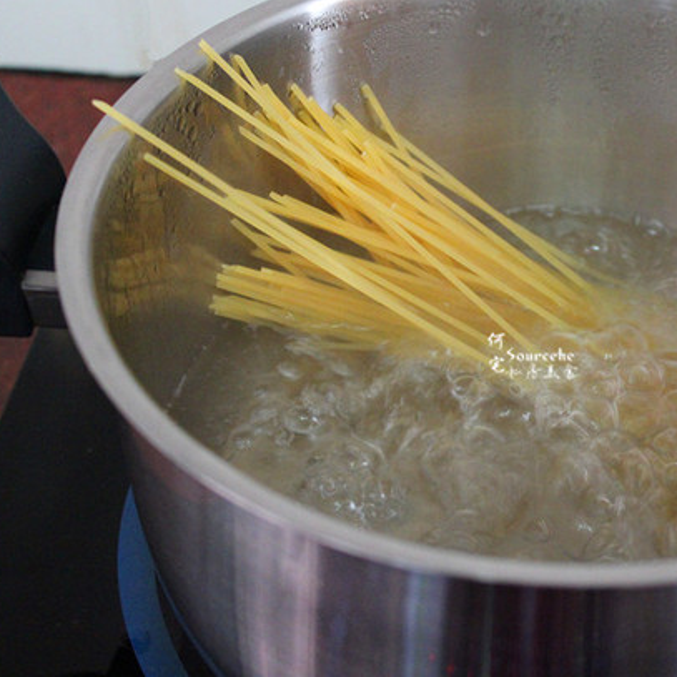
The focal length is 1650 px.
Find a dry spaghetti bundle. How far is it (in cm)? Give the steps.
Position in the image: (390, 232)
Edge pixels: (100, 102), (589, 321)
Size in the image = √((589 − 100)² + (321 − 102)²) = 536 px
Physical size ≈ 13.8 cm
Depth = focal length × physical size / size in the image = 1650 × 13.8 / 536 = 42.5 cm
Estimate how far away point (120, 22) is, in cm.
56.9
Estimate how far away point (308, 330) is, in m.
0.432
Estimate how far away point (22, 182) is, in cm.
38.5
